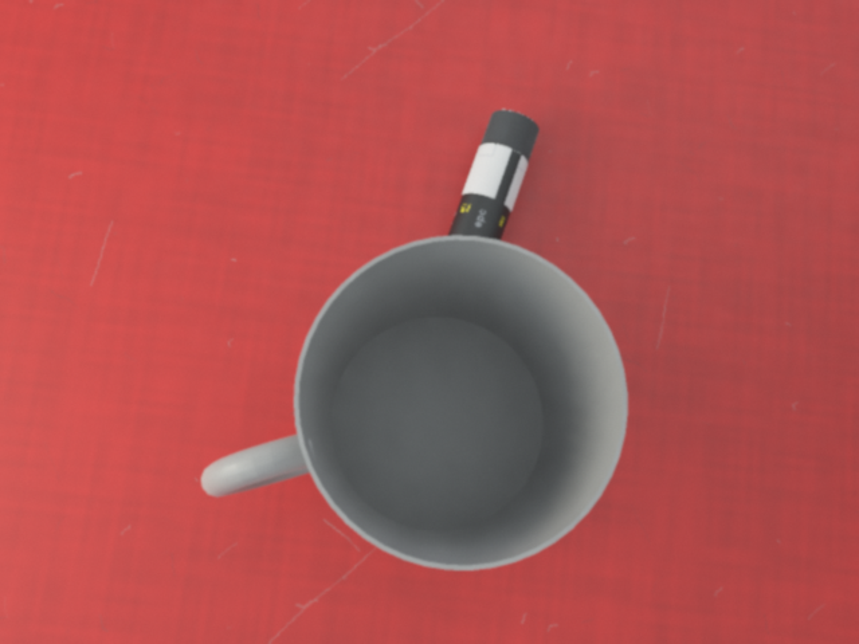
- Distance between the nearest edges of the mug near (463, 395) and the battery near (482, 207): 1.3 centimeters
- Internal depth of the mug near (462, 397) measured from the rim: 10.5 centimeters
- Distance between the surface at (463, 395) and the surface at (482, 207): 7.4 centimeters
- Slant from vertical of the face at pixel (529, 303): 1 deg
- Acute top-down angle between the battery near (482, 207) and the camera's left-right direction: 71 deg
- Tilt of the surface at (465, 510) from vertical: 90 deg
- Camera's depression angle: 79 deg
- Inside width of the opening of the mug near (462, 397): 8.9 centimeters
